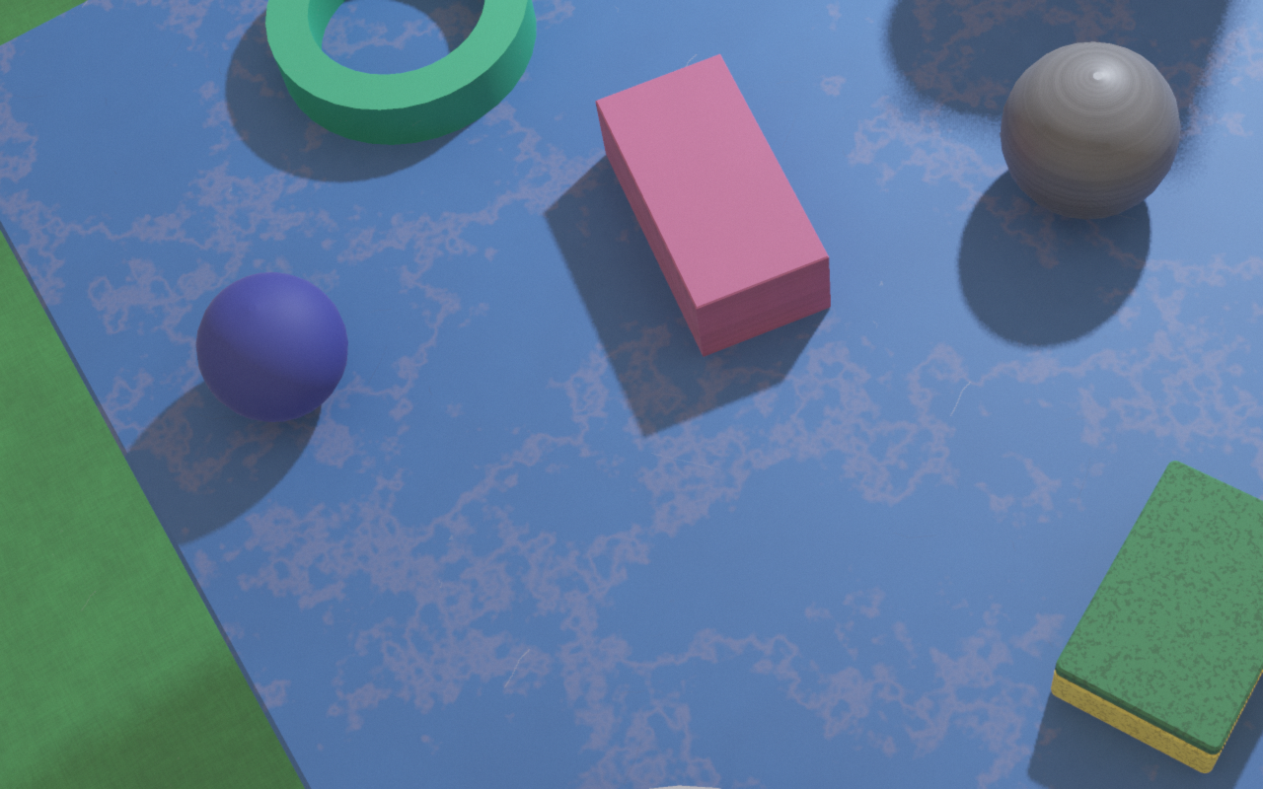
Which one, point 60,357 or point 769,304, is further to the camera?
point 60,357

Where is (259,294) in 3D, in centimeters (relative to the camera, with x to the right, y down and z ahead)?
(-13.7, -3.7, 73.5)

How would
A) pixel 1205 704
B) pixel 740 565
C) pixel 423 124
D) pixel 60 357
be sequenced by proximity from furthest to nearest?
1. pixel 60 357
2. pixel 423 124
3. pixel 740 565
4. pixel 1205 704

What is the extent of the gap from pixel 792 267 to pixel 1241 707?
0.22 m

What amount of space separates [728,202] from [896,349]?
8.5 centimetres

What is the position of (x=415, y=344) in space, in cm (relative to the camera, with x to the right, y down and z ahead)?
(-8.5, -2.0, 78.4)

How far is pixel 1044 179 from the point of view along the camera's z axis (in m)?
0.74

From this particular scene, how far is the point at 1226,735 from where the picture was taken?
64.8 cm

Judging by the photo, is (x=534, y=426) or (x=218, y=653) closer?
(x=534, y=426)

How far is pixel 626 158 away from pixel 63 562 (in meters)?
0.96

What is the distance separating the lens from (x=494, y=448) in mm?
757

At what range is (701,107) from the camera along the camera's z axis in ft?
2.56

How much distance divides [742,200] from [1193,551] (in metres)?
0.21

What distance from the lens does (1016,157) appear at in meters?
0.75

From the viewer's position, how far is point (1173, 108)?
74.0 centimetres

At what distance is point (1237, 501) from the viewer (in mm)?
687

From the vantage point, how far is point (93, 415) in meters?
1.65
